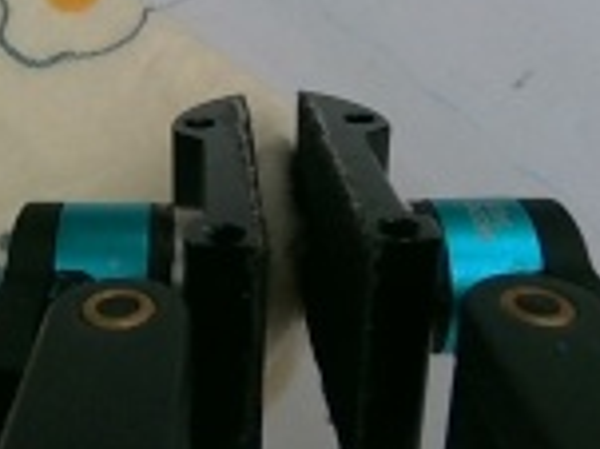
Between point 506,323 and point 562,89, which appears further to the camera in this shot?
point 562,89

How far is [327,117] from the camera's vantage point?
0.104 m

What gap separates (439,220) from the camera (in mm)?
87

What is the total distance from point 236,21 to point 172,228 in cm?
8.1

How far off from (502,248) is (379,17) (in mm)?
83

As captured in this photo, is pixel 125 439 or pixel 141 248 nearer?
pixel 125 439

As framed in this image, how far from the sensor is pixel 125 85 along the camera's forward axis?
0.130m

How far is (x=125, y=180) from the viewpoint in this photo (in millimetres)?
125

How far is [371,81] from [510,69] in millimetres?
24

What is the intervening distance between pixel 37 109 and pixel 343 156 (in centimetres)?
5.9

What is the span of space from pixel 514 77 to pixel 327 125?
6.4cm

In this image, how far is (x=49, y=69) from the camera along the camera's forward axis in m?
0.132

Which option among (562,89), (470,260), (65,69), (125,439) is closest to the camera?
(125,439)

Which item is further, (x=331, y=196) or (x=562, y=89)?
(x=562, y=89)

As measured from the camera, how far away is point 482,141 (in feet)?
0.493

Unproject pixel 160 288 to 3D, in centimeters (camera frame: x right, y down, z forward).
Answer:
(-1.2, 0.5, 7.3)

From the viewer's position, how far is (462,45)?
156 mm

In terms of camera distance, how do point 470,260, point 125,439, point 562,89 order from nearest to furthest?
point 125,439 < point 470,260 < point 562,89

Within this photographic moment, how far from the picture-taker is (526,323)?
2.83 inches

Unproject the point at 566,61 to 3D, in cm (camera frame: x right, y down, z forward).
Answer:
(4.6, -2.9, 15.5)

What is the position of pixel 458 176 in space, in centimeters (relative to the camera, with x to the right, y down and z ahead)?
(2.6, -0.8, 14.8)

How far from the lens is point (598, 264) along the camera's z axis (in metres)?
0.143
